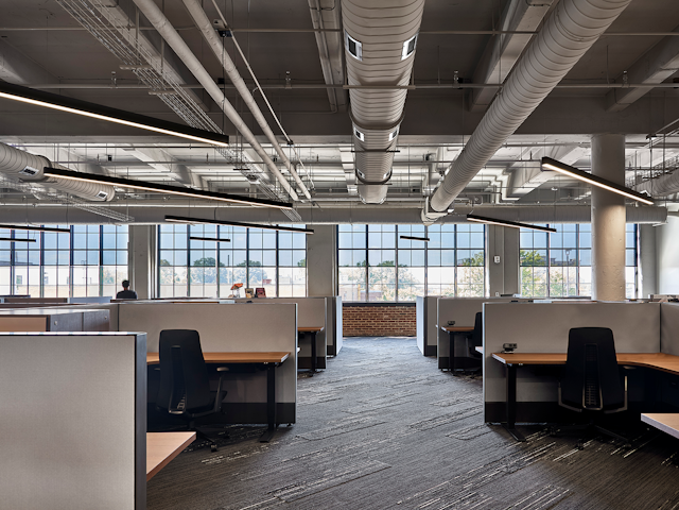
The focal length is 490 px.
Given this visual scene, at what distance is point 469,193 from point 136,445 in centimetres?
1147

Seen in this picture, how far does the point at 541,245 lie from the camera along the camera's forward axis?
14.2 meters

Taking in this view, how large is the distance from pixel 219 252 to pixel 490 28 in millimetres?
11080

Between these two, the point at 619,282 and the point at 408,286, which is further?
the point at 408,286

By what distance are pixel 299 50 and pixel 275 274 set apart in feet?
31.5

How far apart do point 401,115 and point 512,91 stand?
1.01 meters

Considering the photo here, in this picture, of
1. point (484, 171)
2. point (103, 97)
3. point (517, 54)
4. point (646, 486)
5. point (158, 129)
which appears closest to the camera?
point (158, 129)

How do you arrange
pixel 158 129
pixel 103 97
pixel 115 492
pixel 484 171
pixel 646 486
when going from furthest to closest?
pixel 484 171 → pixel 103 97 → pixel 646 486 → pixel 158 129 → pixel 115 492

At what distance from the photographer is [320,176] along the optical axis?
12228 mm

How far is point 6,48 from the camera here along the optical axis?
203 inches

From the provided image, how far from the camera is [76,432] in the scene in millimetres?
1856

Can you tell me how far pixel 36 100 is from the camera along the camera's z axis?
2609mm

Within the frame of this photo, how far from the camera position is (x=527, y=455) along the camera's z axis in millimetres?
4137

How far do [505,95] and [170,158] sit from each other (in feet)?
25.0

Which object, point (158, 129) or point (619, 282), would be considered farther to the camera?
point (619, 282)

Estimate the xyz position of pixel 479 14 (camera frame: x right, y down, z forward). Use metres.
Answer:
(1.31, -2.25, 4.61)

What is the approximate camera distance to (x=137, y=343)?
6.06 feet

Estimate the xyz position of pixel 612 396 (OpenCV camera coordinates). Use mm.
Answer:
(2288, 1186, 4120)

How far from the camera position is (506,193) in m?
11.8

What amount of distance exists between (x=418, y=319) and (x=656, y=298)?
4.45 meters

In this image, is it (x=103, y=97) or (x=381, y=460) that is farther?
(x=103, y=97)

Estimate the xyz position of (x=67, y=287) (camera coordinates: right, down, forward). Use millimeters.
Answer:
(-7943, 944, 14392)

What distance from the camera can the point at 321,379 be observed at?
7.46 m
